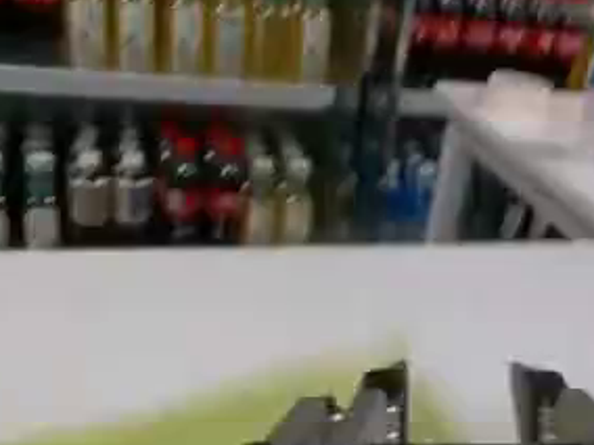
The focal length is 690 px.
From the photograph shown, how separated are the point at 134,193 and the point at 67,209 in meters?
0.123

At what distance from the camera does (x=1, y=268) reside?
482 millimetres

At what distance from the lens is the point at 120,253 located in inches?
20.18

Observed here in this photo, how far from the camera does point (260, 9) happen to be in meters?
1.195

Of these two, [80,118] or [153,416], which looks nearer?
[153,416]

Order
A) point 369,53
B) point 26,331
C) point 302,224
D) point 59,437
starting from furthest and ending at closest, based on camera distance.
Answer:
point 302,224 > point 369,53 > point 26,331 > point 59,437

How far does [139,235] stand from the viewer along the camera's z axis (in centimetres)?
126.8

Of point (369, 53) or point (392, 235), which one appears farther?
point (392, 235)

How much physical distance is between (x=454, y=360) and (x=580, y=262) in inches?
8.43

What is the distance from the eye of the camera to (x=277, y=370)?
0.406m

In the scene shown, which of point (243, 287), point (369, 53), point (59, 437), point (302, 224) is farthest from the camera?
point (302, 224)

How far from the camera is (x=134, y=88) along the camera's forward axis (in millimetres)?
1152

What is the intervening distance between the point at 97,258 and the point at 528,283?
32.0 centimetres

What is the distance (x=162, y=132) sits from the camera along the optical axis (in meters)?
1.299

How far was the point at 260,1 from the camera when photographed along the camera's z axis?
119.4 cm

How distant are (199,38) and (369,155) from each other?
0.342 meters

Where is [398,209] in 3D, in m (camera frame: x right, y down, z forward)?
(0.208, -0.025, 1.389)

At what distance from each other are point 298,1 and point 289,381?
3.065 ft

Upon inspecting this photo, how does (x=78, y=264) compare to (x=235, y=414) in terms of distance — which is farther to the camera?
(x=78, y=264)

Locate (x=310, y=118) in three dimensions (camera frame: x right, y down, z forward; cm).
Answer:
(3.2, -20.8, 138.8)

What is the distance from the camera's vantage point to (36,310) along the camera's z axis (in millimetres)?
442

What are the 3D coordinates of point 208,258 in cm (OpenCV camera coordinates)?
(-6.1, 2.5, 51.8)

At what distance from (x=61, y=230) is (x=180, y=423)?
96.7 cm
